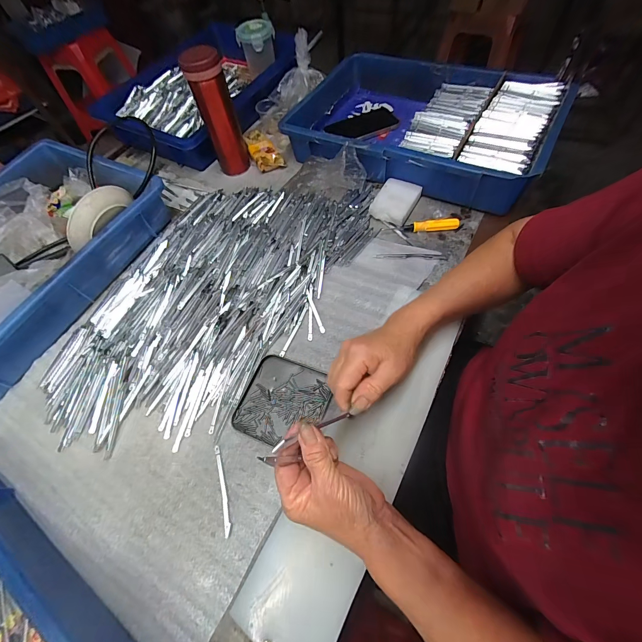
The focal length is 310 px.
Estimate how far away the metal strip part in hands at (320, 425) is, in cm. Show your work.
Edges: (271, 451), (347, 412)
Actual span parallel to the image plane: about 7.5 cm
Span in pixels = sqrt((347 - 271)^2 + (451 - 412)^2) = 85 px
Distance from the camera = focal length * actual span / span in pixels = 310 * 7.5 / 85 = 27.4 cm
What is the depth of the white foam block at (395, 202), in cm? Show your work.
Edges: (406, 182), (383, 222)
Actual span parallel to the image plane: about 7.8 cm
Span in pixels = sqrt((406 - 383)^2 + (222 - 182)^2) = 46 px
Distance from the camera = focal length * actual span / span in pixels = 310 * 7.8 / 46 = 52.6 cm
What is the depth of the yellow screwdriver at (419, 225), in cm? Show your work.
Edges: (389, 226), (460, 219)
Actual span parallel to the image plane: about 11.0 cm
Span in pixels = sqrt((460 - 389)^2 + (226 - 219)^2) = 71 px
Distance from the camera = focal length * actual span / span in pixels = 310 * 11.0 / 71 = 48.0 cm
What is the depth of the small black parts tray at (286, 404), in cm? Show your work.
Edges: (306, 366), (266, 444)
Actual span parallel to the image plane: about 10.7 cm
Span in pixels = sqrt((306 - 266)^2 + (444 - 366)^2) = 88 px
Distance from the camera = focal length * actual span / span in pixels = 310 * 10.7 / 88 = 37.7 cm
